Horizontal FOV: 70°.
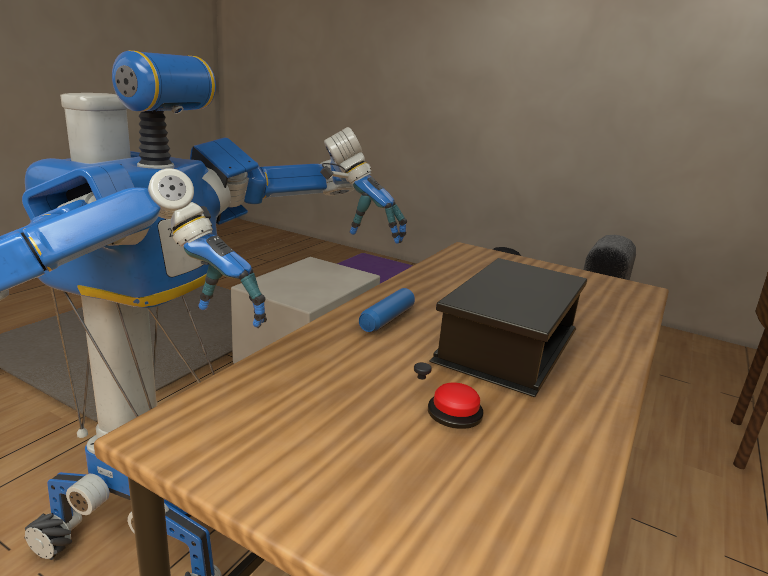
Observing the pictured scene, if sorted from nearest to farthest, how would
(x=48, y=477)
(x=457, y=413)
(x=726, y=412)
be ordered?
(x=457, y=413) → (x=48, y=477) → (x=726, y=412)

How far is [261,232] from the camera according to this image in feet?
15.437

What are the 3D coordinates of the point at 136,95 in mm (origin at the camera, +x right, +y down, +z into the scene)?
(-492, -383, 1083)

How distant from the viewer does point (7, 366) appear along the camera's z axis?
2.425 meters

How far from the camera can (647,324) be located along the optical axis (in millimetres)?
1574

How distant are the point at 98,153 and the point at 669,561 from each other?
78.61 inches

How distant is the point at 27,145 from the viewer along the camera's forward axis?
3.509m

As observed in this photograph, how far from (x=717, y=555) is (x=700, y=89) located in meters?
2.439

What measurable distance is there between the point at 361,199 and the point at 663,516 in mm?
1558

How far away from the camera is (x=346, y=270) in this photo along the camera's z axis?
2801 millimetres

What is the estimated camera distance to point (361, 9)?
3.883 metres

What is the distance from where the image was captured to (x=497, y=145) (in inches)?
144.65

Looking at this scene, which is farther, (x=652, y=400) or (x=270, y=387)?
(x=652, y=400)

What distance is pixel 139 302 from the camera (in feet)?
3.982

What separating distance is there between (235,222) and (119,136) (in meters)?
3.726

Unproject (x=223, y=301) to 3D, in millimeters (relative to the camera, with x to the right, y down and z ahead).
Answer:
(-961, 81, 3260)

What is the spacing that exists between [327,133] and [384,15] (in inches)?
37.90

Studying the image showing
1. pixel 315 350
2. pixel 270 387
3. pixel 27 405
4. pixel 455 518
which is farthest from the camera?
pixel 27 405

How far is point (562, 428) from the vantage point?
1059mm

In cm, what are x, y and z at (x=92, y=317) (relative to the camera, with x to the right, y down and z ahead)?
(-73.8, 7.5, 137.8)

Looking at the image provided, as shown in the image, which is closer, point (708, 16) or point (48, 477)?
point (48, 477)

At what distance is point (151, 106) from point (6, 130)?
3010 mm
